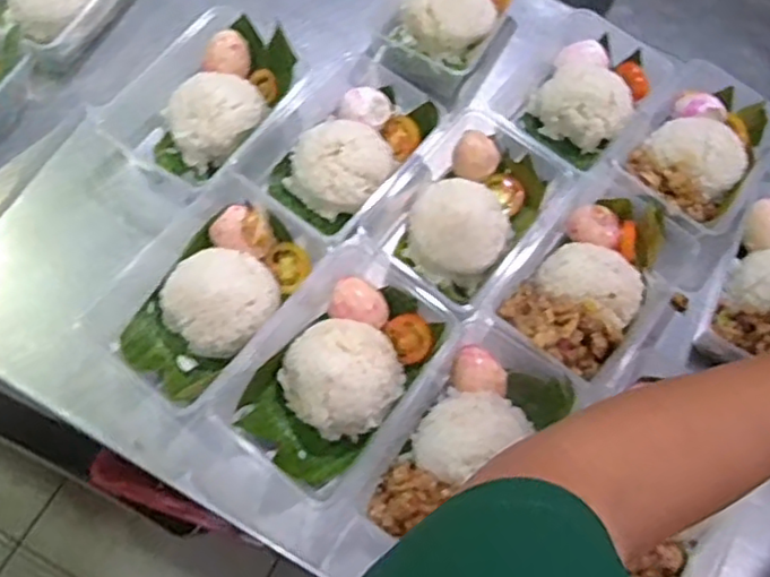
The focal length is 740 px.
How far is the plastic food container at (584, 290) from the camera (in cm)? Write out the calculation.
Edge pixels: (658, 202), (545, 352)
Physical size ≈ 15.8 cm
Apparent size = √((658 − 545)² + (352 − 202)²) = 188 px
Depth = focal length × physical size / apparent size = 740 × 15.8 / 188 = 62.2 cm
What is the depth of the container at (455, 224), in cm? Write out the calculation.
Edge pixels: (528, 139), (403, 272)
Physical size ≈ 15.8 cm
Apparent size = √((528 − 403)² + (272 − 139)²) = 183 px
Depth = focal length × physical size / apparent size = 740 × 15.8 / 183 = 63.9 cm
